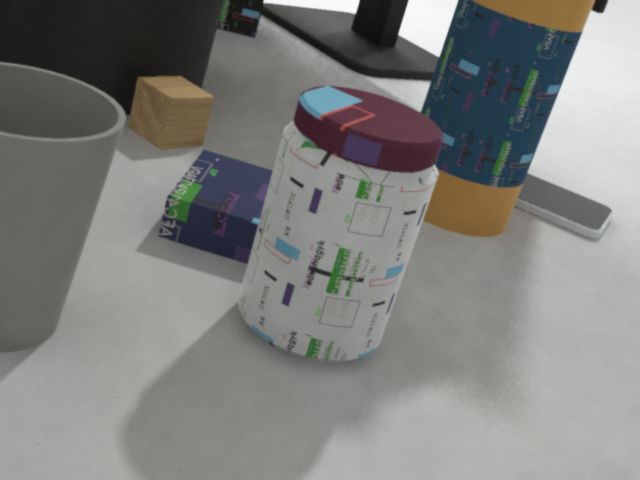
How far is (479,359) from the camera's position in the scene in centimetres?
52.4

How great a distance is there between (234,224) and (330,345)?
0.361 feet

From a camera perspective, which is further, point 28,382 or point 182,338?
point 182,338

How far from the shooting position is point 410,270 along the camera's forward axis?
23.72 inches

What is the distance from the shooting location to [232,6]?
998 mm

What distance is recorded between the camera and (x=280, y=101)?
0.842 metres

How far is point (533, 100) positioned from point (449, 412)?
26.2 centimetres

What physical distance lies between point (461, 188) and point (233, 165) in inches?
6.53

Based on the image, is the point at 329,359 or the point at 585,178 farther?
the point at 585,178

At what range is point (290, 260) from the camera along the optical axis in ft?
1.485

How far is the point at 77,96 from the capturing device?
430mm

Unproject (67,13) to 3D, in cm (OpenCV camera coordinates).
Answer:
(-17.6, -15.8, 66.2)

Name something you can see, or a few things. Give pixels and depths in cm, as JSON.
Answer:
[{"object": "jar", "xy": [339, 223], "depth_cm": 43.7}, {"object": "cube", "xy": [170, 112], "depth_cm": 65.7}]

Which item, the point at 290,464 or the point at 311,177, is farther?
the point at 311,177

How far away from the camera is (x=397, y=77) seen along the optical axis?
102.1 cm

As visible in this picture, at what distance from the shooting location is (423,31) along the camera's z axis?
50.82 inches

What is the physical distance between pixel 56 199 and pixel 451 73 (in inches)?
13.67

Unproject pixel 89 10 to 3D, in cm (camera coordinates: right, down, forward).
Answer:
(-16.1, -16.0, 66.1)
